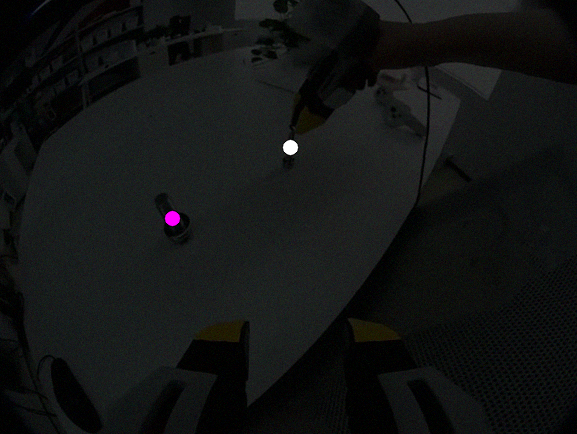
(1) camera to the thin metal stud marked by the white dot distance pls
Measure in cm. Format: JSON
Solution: {"value_cm": 30.6}
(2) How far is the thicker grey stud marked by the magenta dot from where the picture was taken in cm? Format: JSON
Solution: {"value_cm": 21.5}
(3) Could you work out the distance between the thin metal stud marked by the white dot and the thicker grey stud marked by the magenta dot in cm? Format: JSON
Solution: {"value_cm": 18.9}
